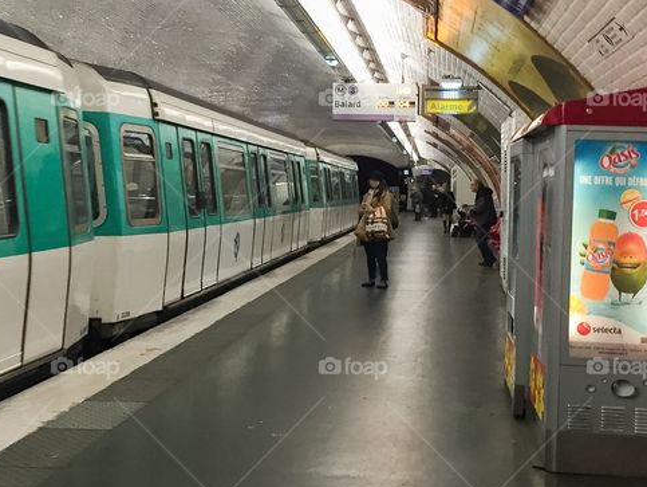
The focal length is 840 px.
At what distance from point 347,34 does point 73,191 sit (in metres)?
7.25

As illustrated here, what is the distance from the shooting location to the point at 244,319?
9.55m

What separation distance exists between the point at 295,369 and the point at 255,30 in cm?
786

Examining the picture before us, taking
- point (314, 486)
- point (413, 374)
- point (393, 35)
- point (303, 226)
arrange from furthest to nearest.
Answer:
1. point (303, 226)
2. point (393, 35)
3. point (413, 374)
4. point (314, 486)

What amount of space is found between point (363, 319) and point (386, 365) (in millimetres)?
2431

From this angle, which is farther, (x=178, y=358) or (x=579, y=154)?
(x=178, y=358)

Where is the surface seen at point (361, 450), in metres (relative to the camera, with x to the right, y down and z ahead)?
(0.22, 1.22, 5.13)

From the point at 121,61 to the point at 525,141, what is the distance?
906 cm

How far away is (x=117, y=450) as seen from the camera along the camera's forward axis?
4946 mm

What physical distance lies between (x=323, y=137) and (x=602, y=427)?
32226 mm

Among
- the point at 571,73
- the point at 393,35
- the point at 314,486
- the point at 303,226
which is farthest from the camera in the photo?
the point at 303,226

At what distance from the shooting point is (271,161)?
15193mm

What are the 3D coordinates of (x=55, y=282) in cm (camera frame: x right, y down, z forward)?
(-206, 29, 654)

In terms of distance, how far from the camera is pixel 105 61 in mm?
13295

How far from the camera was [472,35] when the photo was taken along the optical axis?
33.1ft

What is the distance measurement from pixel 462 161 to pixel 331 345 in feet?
96.8

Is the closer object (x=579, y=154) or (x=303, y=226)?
(x=579, y=154)

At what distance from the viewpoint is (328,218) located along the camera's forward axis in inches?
924

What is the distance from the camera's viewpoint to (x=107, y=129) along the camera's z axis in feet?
26.9

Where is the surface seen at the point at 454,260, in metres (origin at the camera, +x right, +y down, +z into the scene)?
(2.76, 0.35, 17.80)

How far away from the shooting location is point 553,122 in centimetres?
480

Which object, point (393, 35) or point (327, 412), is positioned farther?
point (393, 35)

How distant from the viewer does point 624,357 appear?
4.76 meters
